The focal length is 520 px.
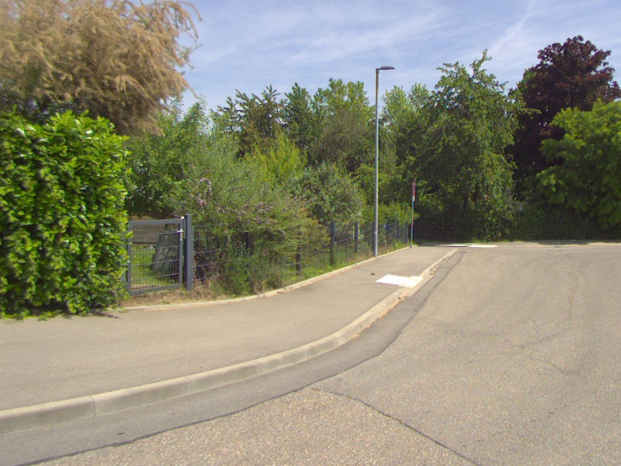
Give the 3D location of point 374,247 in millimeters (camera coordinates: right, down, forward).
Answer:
(2158, 467, 17269)

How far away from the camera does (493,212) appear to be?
3345 cm

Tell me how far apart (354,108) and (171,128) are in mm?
48467

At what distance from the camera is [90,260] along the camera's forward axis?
6609 millimetres

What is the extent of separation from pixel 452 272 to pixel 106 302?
9.23 meters

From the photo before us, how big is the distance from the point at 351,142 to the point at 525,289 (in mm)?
39219

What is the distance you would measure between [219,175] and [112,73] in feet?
9.09

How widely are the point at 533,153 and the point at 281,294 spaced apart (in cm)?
4118

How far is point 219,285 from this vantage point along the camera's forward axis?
28.2 feet

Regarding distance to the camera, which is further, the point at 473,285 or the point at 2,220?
the point at 473,285

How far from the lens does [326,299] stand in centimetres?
846

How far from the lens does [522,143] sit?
40033 mm

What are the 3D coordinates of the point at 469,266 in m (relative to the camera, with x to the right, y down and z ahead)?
(4.78, 0.97, 15.28)

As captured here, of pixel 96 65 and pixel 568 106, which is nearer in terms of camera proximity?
pixel 96 65

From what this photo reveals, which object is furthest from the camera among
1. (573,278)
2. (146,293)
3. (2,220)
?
(573,278)

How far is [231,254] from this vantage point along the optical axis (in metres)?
8.77

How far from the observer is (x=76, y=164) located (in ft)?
20.8

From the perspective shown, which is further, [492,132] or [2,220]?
[492,132]

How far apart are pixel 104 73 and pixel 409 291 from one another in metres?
6.80

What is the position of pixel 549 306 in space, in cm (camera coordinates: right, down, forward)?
(405, 120, 854)

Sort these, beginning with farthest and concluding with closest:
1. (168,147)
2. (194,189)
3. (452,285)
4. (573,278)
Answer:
(168,147), (573,278), (452,285), (194,189)

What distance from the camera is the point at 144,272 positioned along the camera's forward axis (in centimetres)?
923

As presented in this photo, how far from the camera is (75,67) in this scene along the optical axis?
659cm
